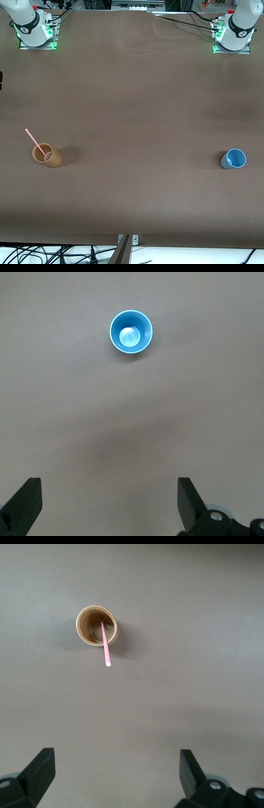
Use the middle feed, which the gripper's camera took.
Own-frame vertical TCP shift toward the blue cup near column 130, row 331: Up
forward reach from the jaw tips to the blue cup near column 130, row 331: 37.2 centimeters
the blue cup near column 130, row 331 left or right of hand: Right
